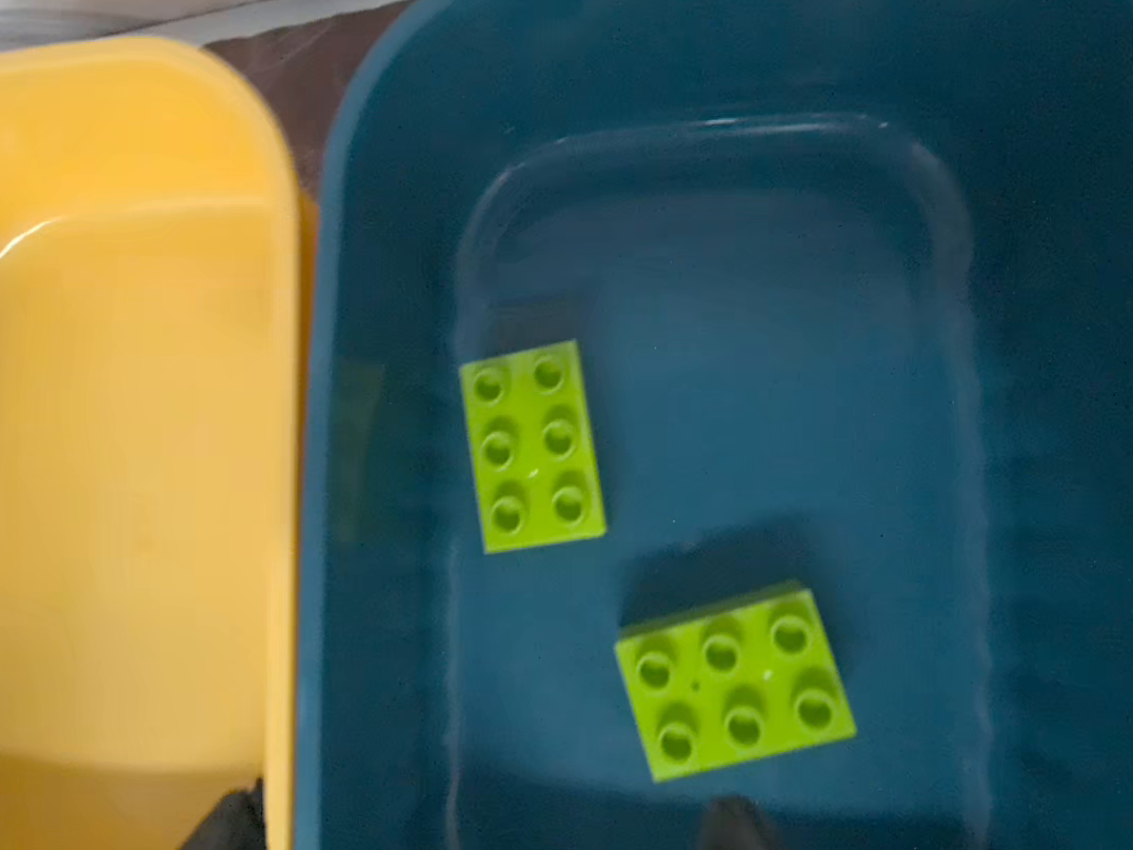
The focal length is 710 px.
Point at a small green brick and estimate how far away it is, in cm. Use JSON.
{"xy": [734, 685], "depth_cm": 16.9}
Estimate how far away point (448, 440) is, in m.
0.204
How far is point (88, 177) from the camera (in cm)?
22.6
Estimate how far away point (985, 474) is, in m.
0.173
